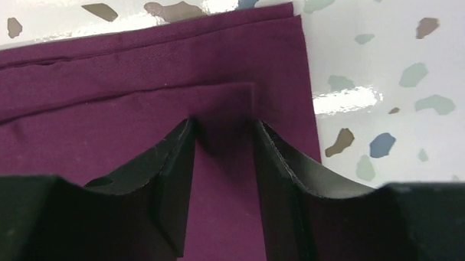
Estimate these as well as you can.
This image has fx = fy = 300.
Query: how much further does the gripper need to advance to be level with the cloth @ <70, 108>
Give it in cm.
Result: 1.4 cm
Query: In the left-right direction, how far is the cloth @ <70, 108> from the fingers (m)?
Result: left: 0.083 m
